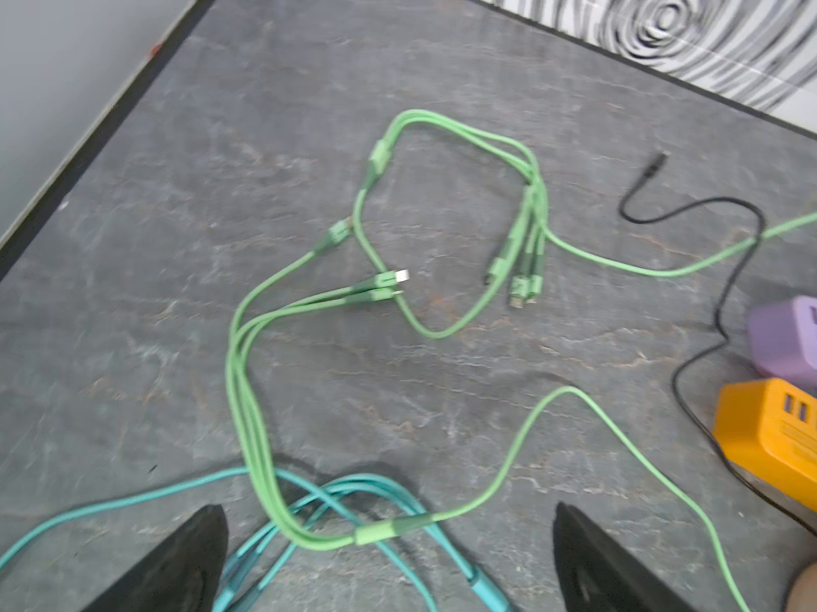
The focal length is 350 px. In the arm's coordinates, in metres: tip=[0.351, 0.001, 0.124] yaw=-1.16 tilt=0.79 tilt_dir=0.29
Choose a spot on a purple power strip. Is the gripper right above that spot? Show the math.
Purple power strip: at (799, 346)
Going straight down, the gripper lands at: (363, 480)
Gap right in the picture ≈ 0.285 m
Gap up in the picture ≈ 0.073 m
Picture right, in the arm's axes = (cos(yaw), sin(yaw)) = (cos(-1.16), sin(-1.16)) = (0.399, -0.917)
Picture up, in the arm's axes = (-sin(yaw), cos(yaw)) = (0.917, 0.399)
Move = gap right * picture right + gap up * picture up = 0.285 * (0.399, -0.917) + 0.073 * (0.917, 0.399) = (0.181, -0.232) m
New position = tip + move = (0.351, 0.001) + (0.181, -0.232) = (0.532, -0.231) m
Length of the move = sqrt(0.181^2 + (-0.232)^2) = 0.294 m
Lined up (within 0.02 m)? 0.294 >= 0.02, so no
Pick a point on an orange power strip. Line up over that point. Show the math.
Orange power strip: at (782, 435)
Going straight down, the gripper lands at: (363, 480)
Gap right in the picture ≈ 0.250 m
Gap up in the picture ≈ 0.021 m
Picture right, in the arm's axes = (cos(yaw), sin(yaw)) = (cos(-1.16), sin(-1.16)) = (0.399, -0.917)
Picture up, in the arm's axes = (-sin(yaw), cos(yaw)) = (0.917, 0.399)
Move = gap right * picture right + gap up * picture up = 0.250 * (0.399, -0.917) + 0.021 * (0.917, 0.399) = (0.119, -0.221) m
New position = tip + move = (0.351, 0.001) + (0.119, -0.221) = (0.470, -0.220) m
Length of the move = sqrt(0.119^2 + (-0.221)^2) = 0.251 m
Lined up before the move (within 0.02 m)? 0.251 >= 0.02, so no
